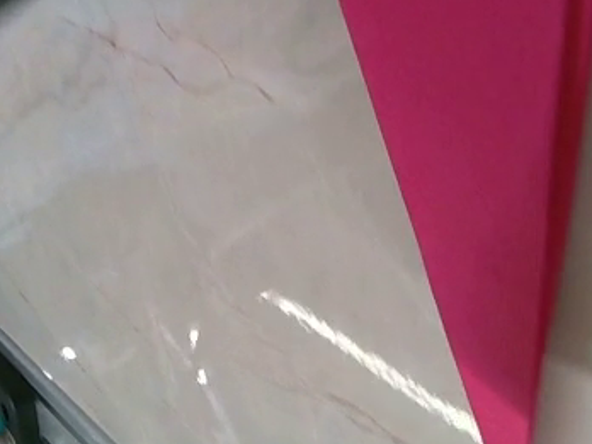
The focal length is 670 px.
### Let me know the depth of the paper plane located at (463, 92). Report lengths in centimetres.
10.0cm

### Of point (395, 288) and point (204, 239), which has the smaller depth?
point (395, 288)

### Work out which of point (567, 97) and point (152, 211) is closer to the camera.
point (567, 97)

